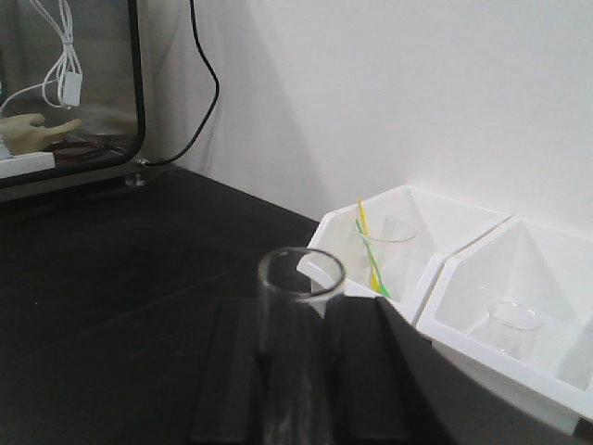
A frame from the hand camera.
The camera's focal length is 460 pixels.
Question: Estimate the camera's range to the test tube at column 298, row 307. No need to be exact.
Answer: About 10 cm.

Question: Estimate the camera's range to the surface at column 210, row 112. No need to be exact.
Answer: About 98 cm.

Question: Estimate the camera's range to the surface at column 19, row 336. No need to be exact.
Answer: About 52 cm.

